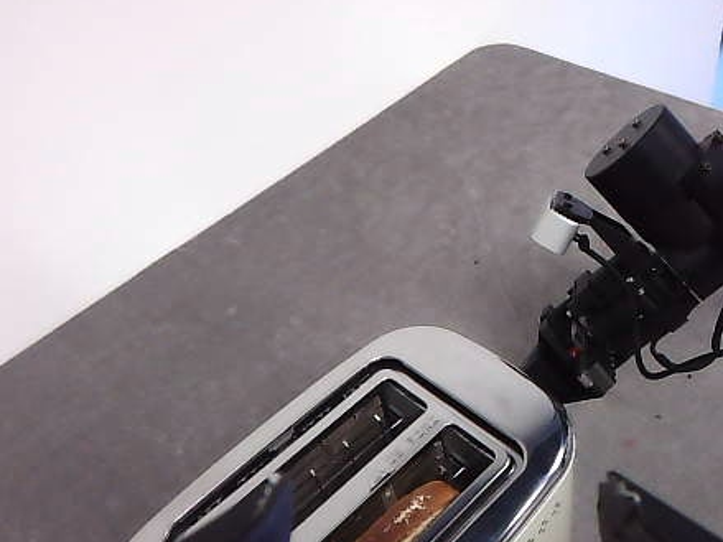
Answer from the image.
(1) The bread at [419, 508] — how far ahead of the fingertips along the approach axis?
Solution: 0.224 m
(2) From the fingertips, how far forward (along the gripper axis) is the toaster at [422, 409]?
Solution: 0.284 m
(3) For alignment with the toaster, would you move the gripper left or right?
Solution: Left
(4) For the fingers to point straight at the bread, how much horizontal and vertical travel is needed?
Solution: Left by 0.015 m, down by 0.145 m
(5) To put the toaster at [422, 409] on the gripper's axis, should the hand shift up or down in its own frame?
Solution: Down
